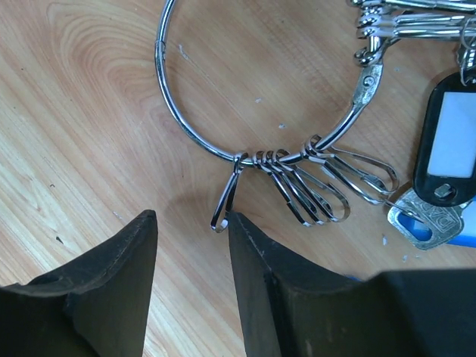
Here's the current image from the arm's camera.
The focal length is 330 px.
> In the camera's view, which direction should the gripper travel to reach the key at (442, 219), left or right?
right
> Reading the image line by line, starting at the top like a page of text, which of the key at (442, 219) or the black tag at (464, 113) comes earlier?
the black tag
